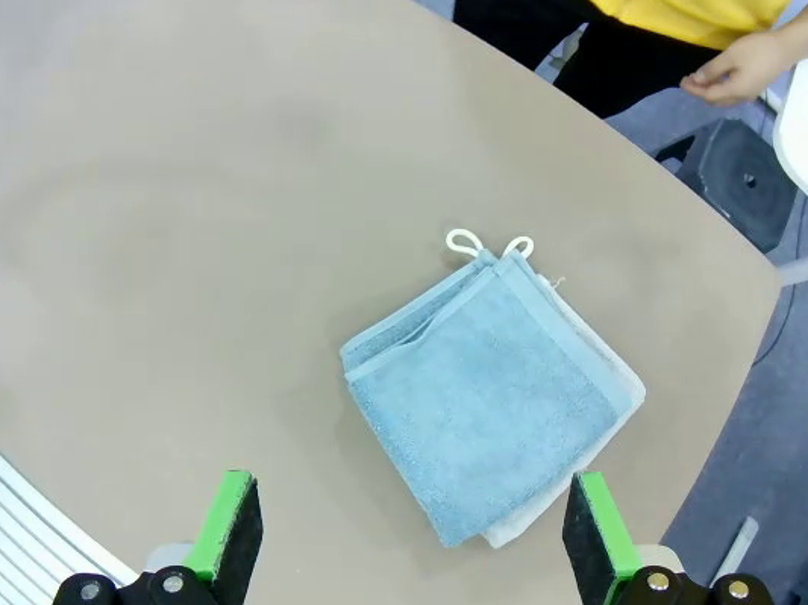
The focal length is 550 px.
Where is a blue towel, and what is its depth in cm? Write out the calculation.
Position in the image: (479, 388)
Edge pixels: (420, 296), (549, 485)
Span in pixels = sqrt((549 - 420)**2 + (485 - 296)**2) = 229 px
True span ~ 17.9 cm
Depth = focal length * true span / span in pixels = 550 * 17.9 / 229 = 43.0 cm
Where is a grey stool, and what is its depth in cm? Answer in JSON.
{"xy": [732, 169], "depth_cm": 102.6}
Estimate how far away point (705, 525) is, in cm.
137.7
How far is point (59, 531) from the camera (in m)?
0.53
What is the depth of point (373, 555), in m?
0.44
